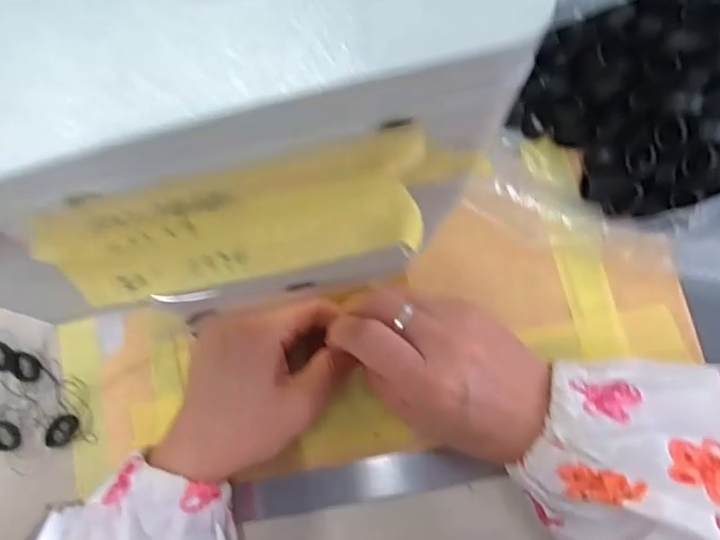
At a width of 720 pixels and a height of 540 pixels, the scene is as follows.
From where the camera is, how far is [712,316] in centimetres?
36.4

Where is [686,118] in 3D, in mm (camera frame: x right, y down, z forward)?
(162, -75, 330)

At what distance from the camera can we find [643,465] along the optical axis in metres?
0.26

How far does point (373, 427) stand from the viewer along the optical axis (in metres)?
0.33

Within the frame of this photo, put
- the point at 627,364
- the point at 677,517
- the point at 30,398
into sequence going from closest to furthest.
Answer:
the point at 677,517 → the point at 627,364 → the point at 30,398

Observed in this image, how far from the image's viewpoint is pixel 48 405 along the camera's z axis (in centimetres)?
32.3

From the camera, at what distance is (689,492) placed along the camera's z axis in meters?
0.25

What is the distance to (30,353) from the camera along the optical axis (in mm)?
332

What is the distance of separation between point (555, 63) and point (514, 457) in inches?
9.06

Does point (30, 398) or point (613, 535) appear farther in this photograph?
point (30, 398)

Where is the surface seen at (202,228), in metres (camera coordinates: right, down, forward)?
(-0.035, -0.009, 0.125)

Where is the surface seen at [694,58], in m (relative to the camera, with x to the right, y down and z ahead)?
(0.170, -0.108, 0.340)

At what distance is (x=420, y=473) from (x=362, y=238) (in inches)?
8.97

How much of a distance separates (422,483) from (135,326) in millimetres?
194

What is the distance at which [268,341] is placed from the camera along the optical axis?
28.2 centimetres

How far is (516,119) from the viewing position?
36.6 centimetres

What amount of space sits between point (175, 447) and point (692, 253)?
29.2 cm

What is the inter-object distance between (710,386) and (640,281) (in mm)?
84

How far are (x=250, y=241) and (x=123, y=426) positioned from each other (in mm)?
244

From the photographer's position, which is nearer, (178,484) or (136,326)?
(178,484)

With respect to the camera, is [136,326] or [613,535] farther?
[136,326]

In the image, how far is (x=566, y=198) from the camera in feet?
1.18

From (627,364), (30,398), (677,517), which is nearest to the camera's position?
(677,517)
